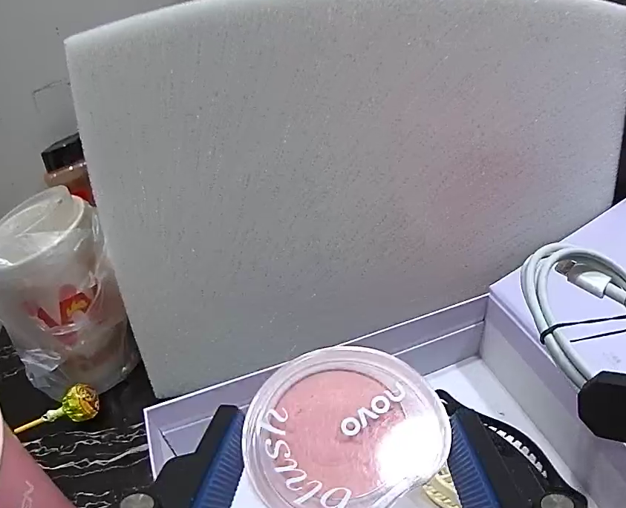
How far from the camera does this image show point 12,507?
0.122m

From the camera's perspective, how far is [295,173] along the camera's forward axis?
0.805 feet

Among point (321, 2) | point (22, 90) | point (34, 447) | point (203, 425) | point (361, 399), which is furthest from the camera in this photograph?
point (22, 90)

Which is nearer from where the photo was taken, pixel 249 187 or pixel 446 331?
pixel 249 187

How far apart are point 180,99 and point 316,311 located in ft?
0.495

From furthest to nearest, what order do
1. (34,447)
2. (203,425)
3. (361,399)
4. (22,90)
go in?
(22,90) > (34,447) > (203,425) > (361,399)

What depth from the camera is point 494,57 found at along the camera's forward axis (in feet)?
0.729

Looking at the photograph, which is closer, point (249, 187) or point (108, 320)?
point (249, 187)

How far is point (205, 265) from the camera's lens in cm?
26.5

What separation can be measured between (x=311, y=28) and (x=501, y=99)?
113mm

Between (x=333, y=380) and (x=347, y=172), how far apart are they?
15.0 centimetres

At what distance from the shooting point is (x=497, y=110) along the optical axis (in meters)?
0.237

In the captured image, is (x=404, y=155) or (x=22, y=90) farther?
(x=22, y=90)

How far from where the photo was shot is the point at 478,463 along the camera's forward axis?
87 millimetres

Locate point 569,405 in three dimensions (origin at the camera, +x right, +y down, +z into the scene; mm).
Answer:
(142, 81, 212)

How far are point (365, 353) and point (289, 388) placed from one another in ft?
0.077

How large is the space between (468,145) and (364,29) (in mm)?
89

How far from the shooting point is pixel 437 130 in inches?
9.46

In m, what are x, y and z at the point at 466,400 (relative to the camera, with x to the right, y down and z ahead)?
(0.099, 0.093, 0.271)

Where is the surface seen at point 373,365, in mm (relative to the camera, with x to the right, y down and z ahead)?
(17, 31, 122)

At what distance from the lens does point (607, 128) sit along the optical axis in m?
0.251

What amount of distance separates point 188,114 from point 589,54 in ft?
0.782

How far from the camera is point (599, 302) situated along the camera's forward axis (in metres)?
0.231
